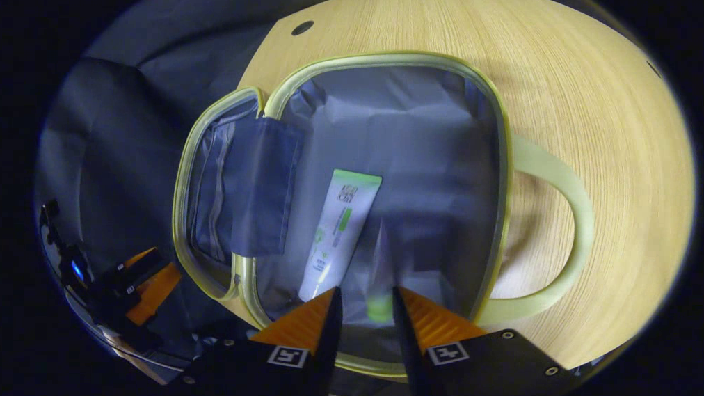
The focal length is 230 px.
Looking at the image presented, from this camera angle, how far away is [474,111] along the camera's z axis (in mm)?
151

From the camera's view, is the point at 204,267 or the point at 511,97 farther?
the point at 204,267

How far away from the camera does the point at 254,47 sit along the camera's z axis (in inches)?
17.67

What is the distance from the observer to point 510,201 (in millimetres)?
106

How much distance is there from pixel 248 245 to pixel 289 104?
17.3cm

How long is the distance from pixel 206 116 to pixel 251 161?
0.19m

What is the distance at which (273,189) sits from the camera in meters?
0.22

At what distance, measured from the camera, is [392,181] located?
8.03 inches

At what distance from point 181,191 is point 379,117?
0.32m

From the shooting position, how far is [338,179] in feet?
0.74

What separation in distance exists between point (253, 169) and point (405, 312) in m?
0.19

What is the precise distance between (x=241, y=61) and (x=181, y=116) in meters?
0.33

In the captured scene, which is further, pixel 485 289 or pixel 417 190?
pixel 417 190

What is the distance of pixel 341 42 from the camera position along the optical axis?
0.937 ft

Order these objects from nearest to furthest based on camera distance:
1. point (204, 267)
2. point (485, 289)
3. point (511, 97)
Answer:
1. point (485, 289)
2. point (511, 97)
3. point (204, 267)

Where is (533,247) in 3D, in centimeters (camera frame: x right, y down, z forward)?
(18.0, 5.7, 16.4)

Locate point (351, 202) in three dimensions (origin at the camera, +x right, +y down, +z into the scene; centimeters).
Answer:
(0.0, 0.5, 21.2)

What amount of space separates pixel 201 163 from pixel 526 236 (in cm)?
45.4

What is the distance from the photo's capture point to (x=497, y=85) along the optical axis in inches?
7.34

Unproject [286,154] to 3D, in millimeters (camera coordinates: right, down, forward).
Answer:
(-71, -53, 230)

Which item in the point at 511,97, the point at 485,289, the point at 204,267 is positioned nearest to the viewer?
the point at 485,289

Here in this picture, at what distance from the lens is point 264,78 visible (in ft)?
1.17

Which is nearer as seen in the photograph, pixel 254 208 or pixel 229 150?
pixel 254 208
